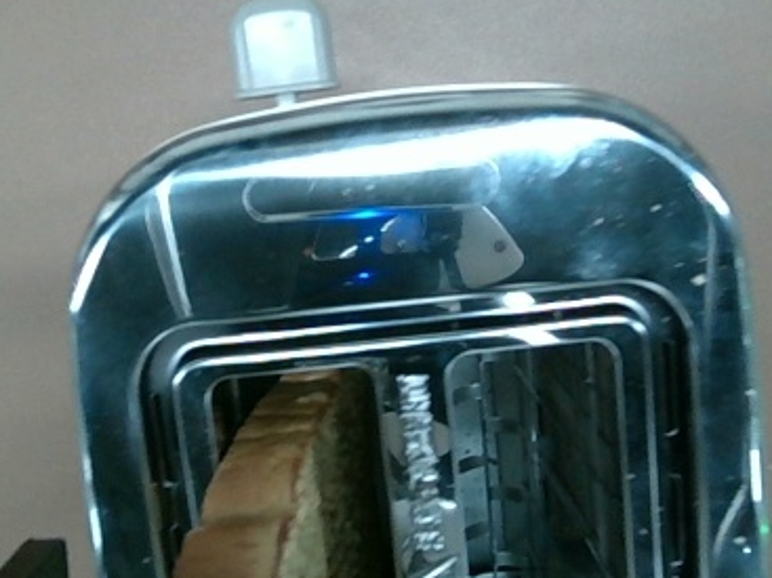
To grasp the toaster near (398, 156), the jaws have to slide right.
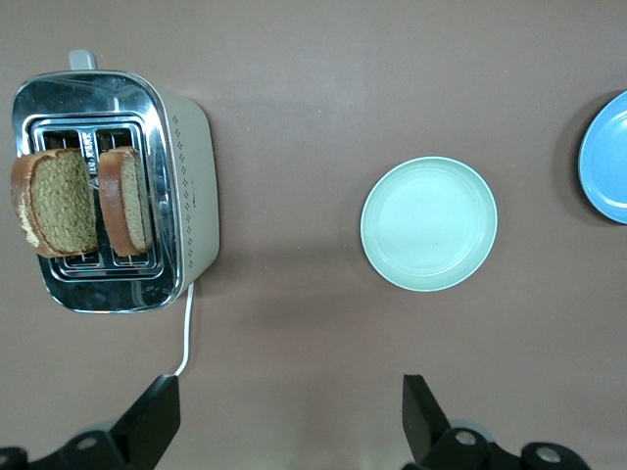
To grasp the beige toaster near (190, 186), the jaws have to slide left.
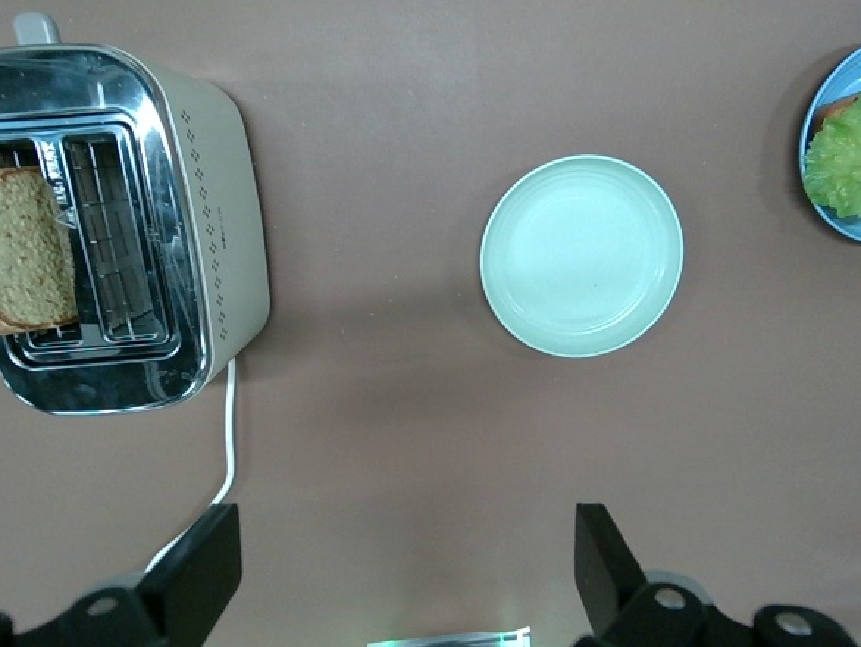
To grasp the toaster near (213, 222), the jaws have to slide left.
